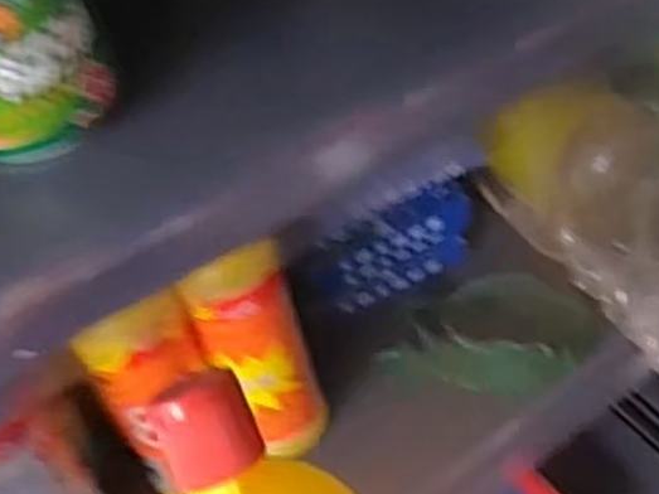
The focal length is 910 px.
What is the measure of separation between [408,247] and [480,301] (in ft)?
0.255

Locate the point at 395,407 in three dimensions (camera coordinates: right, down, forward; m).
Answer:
(0.050, 0.117, 0.679)

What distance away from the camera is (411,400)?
0.675 metres

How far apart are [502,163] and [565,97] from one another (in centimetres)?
7.2

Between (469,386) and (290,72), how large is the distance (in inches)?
9.90

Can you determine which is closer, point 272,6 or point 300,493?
point 300,493

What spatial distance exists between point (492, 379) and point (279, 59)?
0.263m

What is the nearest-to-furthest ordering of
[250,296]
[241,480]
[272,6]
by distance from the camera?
1. [241,480]
2. [250,296]
3. [272,6]

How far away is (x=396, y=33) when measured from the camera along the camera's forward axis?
0.652 m

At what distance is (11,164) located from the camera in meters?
0.434

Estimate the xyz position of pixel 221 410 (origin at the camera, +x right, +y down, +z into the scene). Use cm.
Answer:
(-2.7, 4.4, 26.3)

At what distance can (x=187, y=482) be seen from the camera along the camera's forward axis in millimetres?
266

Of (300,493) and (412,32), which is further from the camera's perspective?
(412,32)

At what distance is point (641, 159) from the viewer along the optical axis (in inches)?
27.23

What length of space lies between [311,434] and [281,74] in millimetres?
243

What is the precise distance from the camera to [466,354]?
643 millimetres

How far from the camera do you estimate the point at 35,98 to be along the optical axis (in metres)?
0.400

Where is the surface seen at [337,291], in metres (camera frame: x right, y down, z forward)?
(0.009, 0.034, 0.711)

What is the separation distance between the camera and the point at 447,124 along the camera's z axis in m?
0.683

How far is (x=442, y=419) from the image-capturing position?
665 millimetres

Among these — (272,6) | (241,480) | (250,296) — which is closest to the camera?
(241,480)

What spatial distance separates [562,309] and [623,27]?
0.723 feet
